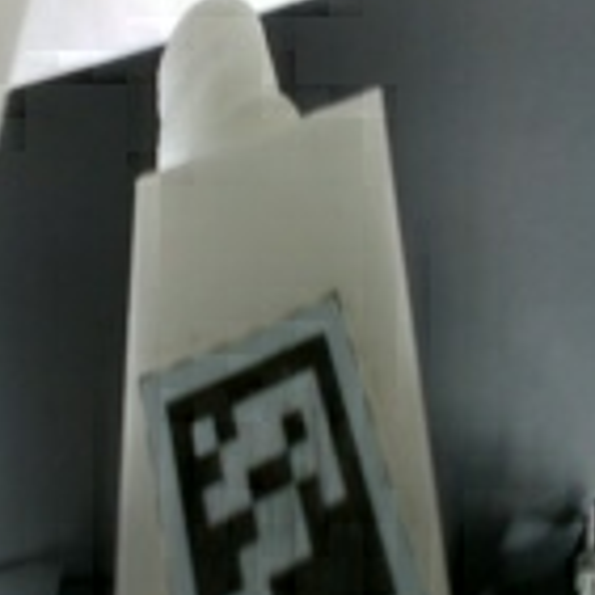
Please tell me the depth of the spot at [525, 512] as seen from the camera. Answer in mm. 457
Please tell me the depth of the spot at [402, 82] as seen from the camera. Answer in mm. 242
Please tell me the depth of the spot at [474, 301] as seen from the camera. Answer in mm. 321
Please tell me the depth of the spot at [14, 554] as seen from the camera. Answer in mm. 362
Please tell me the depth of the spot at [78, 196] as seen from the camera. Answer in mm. 238
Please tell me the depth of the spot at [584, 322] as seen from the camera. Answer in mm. 350
